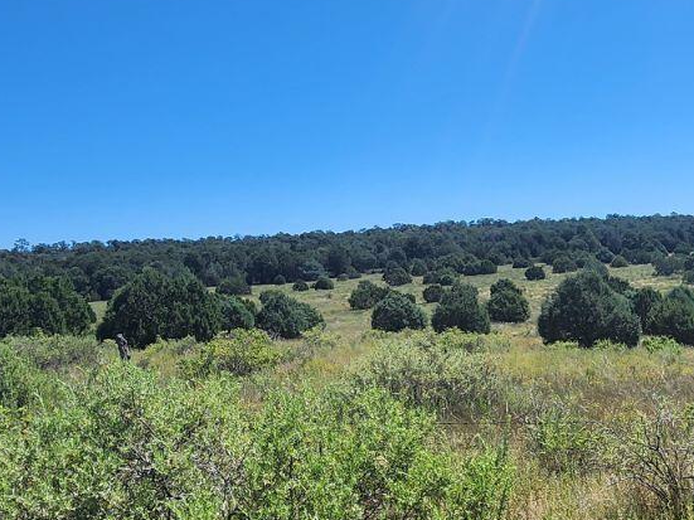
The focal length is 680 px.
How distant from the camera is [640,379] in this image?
485 inches

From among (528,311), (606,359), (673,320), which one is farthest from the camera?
(528,311)

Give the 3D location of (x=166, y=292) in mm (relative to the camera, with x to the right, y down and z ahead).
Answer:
(-6817, 1462, 29176)

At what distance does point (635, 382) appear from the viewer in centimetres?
1197

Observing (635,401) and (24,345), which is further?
(24,345)

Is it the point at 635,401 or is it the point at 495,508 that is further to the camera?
the point at 635,401

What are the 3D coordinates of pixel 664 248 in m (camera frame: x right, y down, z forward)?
(29.40, -0.90, 58.40)

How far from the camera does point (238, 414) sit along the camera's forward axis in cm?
340

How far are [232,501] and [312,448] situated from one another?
1.55 ft

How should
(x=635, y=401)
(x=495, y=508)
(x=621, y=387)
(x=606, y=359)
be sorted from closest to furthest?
1. (x=495, y=508)
2. (x=635, y=401)
3. (x=621, y=387)
4. (x=606, y=359)

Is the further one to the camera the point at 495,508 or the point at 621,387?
the point at 621,387

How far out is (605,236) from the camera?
67.8 metres

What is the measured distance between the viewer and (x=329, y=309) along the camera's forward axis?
36.7 metres

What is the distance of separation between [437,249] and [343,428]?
186 ft

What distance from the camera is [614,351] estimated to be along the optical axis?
19194mm

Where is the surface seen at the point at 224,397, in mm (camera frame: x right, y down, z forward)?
(-609, 766, 3852)

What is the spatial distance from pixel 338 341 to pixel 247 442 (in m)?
19.4

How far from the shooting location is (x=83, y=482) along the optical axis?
111 inches

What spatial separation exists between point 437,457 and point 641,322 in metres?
25.0

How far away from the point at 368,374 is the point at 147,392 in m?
7.63

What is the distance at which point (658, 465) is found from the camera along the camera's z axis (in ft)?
15.1

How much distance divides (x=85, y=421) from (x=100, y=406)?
0.71 ft

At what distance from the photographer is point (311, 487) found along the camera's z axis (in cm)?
269
